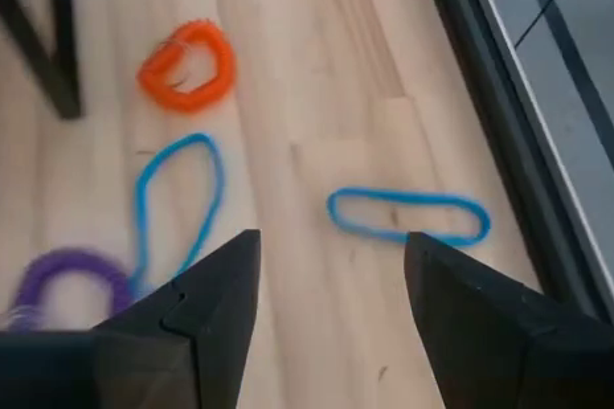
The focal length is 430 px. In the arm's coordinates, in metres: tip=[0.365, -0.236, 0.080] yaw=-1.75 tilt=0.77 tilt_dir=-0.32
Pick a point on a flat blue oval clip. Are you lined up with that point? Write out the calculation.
Flat blue oval clip: pixel (408, 213)
Spot straight below the gripper: (296, 293)
Offset right in the picture ≈ 0.055 m
Offset up in the picture ≈ 0.039 m
Picture right, in the arm's axes = (cos(yaw), sin(yaw)) = (cos(-1.75), sin(-1.75)) = (-0.178, -0.984)
Picture up, in the arm's axes = (-sin(yaw), cos(yaw)) = (0.984, -0.178)
Move = offset right * picture right + offset up * picture up = 0.055 * (-0.178, -0.984) + 0.039 * (0.984, -0.178) = (0.029, -0.061) m
Goal = tip + move = (0.365, -0.236) + (0.029, -0.061) = (0.394, -0.297) m
Distance to move = sqrt(0.029^2 + (-0.061)^2) = 0.068 m
Lined up (within 0.02 m)? 0.068 >= 0.02, so no
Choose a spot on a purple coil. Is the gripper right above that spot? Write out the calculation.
Purple coil: pixel (76, 283)
Spot straight below the gripper: (296, 293)
Offset right in the picture ≈ -0.094 m
Offset up in the picture ≈ 0.001 m
Picture right, in the arm's axes = (cos(yaw), sin(yaw)) = (cos(-1.75), sin(-1.75)) = (-0.178, -0.984)
Picture up, in the arm's axes = (-sin(yaw), cos(yaw)) = (0.984, -0.178)
Move = offset right * picture right + offset up * picture up = -0.094 * (-0.178, -0.984) + 0.001 * (0.984, -0.178) = (0.018, 0.092) m
Goal = tip + move = (0.365, -0.236) + (0.018, 0.092) = (0.383, -0.144) m
Distance to move = sqrt(0.018^2 + 0.092^2) = 0.094 m
Lined up (within 0.02 m)? 0.094 >= 0.02, so no
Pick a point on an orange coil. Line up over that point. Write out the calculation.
Orange coil: pixel (188, 65)
Spot straight below the gripper: (296, 293)
Offset right in the picture ≈ -0.059 m
Offset up in the picture ≈ 0.113 m
Picture right, in the arm's axes = (cos(yaw), sin(yaw)) = (cos(-1.75), sin(-1.75)) = (-0.178, -0.984)
Picture up, in the arm's axes = (-sin(yaw), cos(yaw)) = (0.984, -0.178)
Move = offset right * picture right + offset up * picture up = -0.059 * (-0.178, -0.984) + 0.113 * (0.984, -0.178) = (0.122, 0.038) m
Goal = tip + move = (0.365, -0.236) + (0.122, 0.038) = (0.487, -0.198) m
Distance to move = sqrt(0.122^2 + 0.038^2) = 0.128 m
Already lined up (within 0.02 m)? 0.128 >= 0.02, so no
